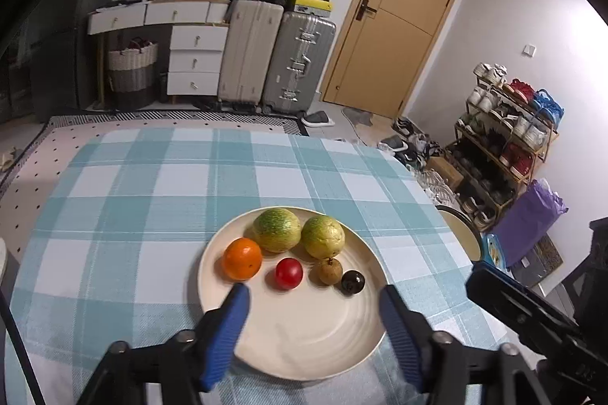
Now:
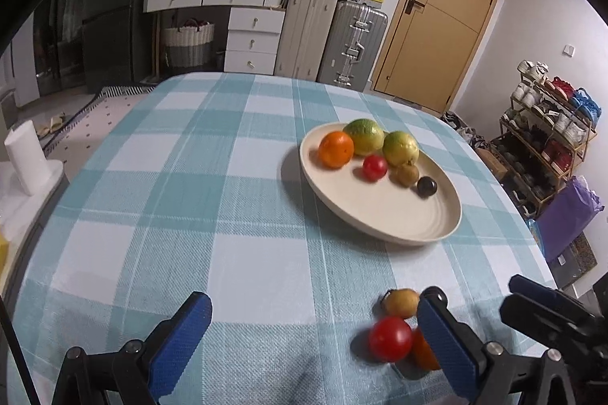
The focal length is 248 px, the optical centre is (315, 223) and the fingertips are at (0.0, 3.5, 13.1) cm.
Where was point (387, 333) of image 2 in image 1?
out of view
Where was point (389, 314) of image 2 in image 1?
out of view
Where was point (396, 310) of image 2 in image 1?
out of view
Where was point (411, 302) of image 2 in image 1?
out of view
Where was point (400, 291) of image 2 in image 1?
out of view
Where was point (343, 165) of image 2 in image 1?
[250, 278]
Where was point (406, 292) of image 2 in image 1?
out of view
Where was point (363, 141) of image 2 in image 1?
[273, 242]
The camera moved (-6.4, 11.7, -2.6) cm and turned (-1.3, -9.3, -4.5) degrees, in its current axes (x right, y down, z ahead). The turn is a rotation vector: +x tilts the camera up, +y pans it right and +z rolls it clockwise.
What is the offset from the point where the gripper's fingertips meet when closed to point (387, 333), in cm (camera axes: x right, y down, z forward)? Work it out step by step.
Same point in image 1: out of view, so can't triangulate
Depth ≈ 15.4 cm
Right of the camera ≈ 5.0 cm
Down from the camera ≈ 7.6 cm
Offset = (right, down, depth) - fingertips = (5.0, 7.6, 15.4) - (0.0, 3.5, 13.1) = (5.0, 4.1, 2.3) cm
Between the fingers? no
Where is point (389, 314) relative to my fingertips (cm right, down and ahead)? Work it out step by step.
Same point in image 1: out of view, so can't triangulate
Depth ≈ 18.5 cm
Right of the camera ≈ 6.1 cm
Down from the camera ≈ 7.4 cm
Offset = (right, down, depth) - fingertips = (6.1, 7.4, 18.5) - (0.0, 3.5, 13.1) = (6.1, 3.9, 5.4) cm
Between the fingers? no
